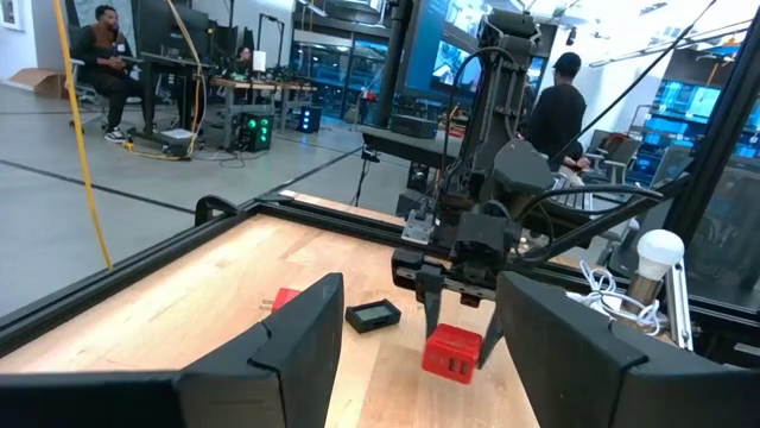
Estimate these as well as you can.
(1) Give me the fingertip distance to the red charger near (453, 346).
Solution: 9.9 inches.
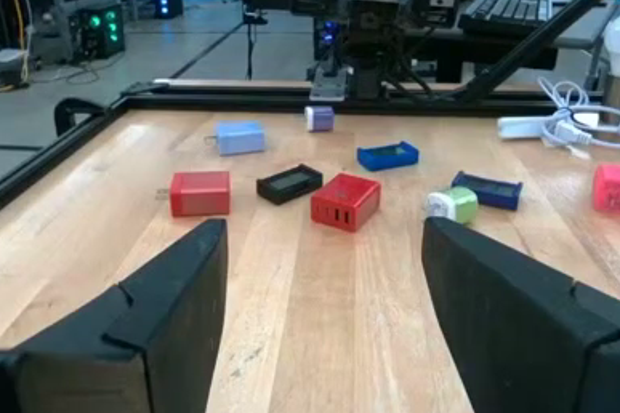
(2) Give me the fingertip distance to the red block near (346, 200).
Solution: 14.1 inches.
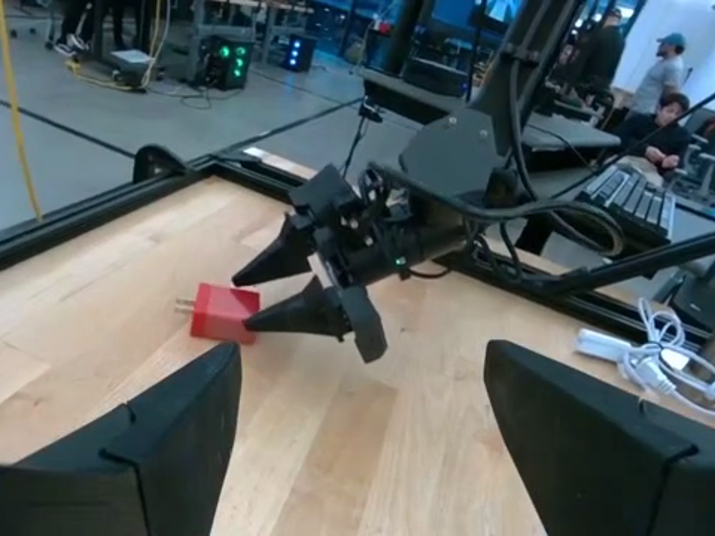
(3) Give me the fingertip distance to the red charger.
Solution: 12.3 inches.
